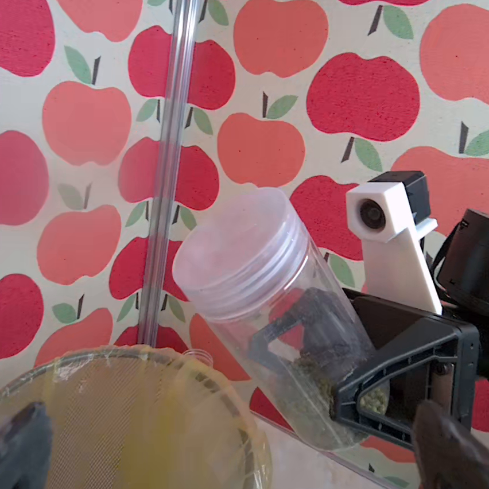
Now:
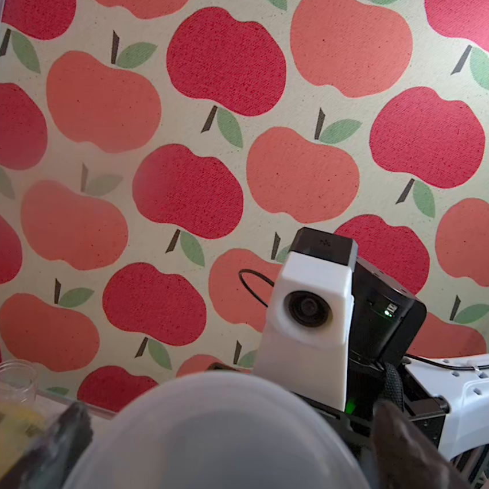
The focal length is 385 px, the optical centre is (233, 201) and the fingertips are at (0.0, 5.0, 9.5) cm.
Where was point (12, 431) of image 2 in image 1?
[188, 374]
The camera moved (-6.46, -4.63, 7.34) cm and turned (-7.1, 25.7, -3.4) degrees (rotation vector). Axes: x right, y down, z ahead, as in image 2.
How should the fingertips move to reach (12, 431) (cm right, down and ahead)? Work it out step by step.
Same point in image 1: (188, 374)
Lens distortion: small
With the camera's turn undone = (188, 374) rotated by (7.1, -25.7, 3.4) degrees = (-14, 335)
Disparity in y = 335 - 431 = -96 px
Pixels from centre = 335 - 201 = 134 px
Depth = (focal length * move down - pixels from centre * move ahead) / disparity = (385 * (-4.63) - 134 * 7.34) / (-96) = (-1782.55 - 983.56) / (-96) = -2766.11 / (-96) = 28.8 cm
Right of the camera ~ -16.5 cm
Down from the camera ~ 16.1 cm
From the fingertips = (right, down, depth) - fingertips = (-16.5, 16.1, 28.8) - (0.0, 5.0, 9.5) = (-16.5, 11.1, 19.3) cm
Between the fingers? no
